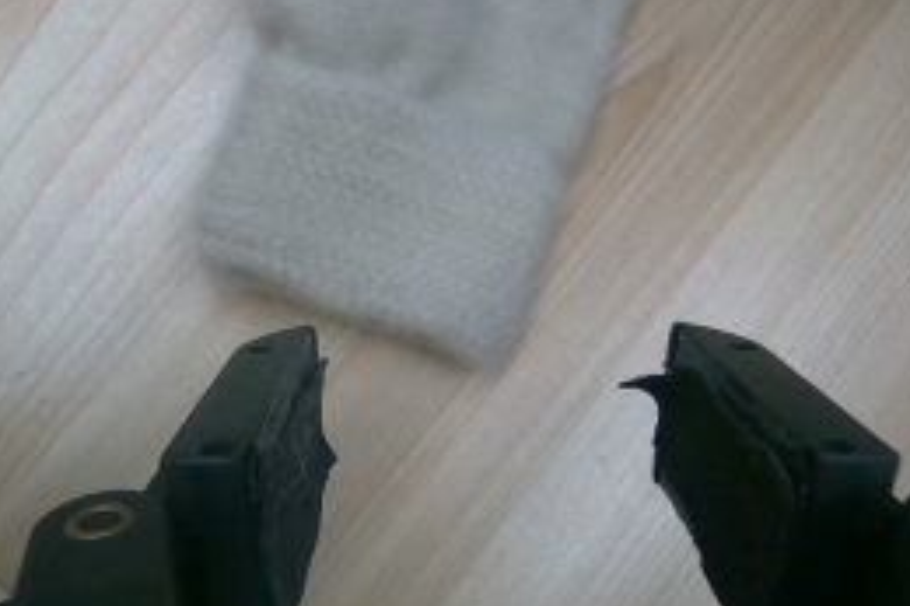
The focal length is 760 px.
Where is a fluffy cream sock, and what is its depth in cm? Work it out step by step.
Position in the image: (407, 131)
Endpoints: (250, 73), (566, 177)
Size in the image = √((566 - 250)² + (177 - 73)²) = 333 px
True size ≈ 7.8 cm
Distance = focal length × true size / size in the image = 760 × 7.8 / 333 = 17.8 cm
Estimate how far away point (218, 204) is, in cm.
16.9
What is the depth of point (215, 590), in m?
0.080
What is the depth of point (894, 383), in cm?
20.1
